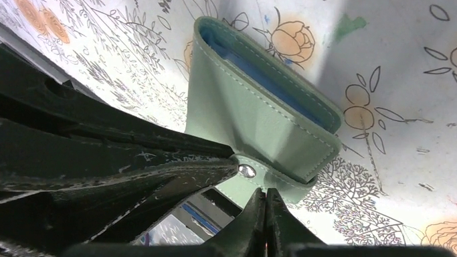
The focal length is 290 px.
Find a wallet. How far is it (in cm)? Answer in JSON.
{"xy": [258, 110], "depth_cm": 12.2}
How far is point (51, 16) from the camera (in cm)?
22.5
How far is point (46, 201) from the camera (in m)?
0.10
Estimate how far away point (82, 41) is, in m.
0.22
